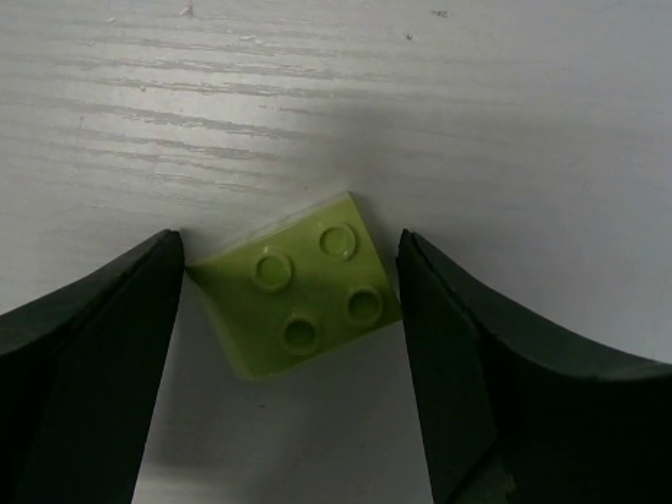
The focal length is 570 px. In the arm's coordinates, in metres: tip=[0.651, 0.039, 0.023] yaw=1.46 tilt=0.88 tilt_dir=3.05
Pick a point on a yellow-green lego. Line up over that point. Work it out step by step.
Yellow-green lego: at (301, 287)
Going straight down, the gripper lands at: (289, 245)
Offset right in the image ≈ 0.004 m
Offset up in the image ≈ -0.008 m
Image right, in the arm's axes = (cos(yaw), sin(yaw)) = (cos(1.46), sin(1.46)) = (0.111, 0.994)
Image up, in the arm's axes = (-sin(yaw), cos(yaw)) = (-0.994, 0.111)
Move = offset right × image right + offset up × image up = 0.004 × (0.111, 0.994) + (-0.008) × (-0.994, 0.111) = (0.008, 0.003) m
Goal = tip + move = (0.651, 0.039) + (0.008, 0.003) = (0.659, 0.042) m
Distance to move = √(0.008² + 0.003²) = 0.009 m
Lined up already (within 0.02 m)? 0.009 < 0.02, so yes
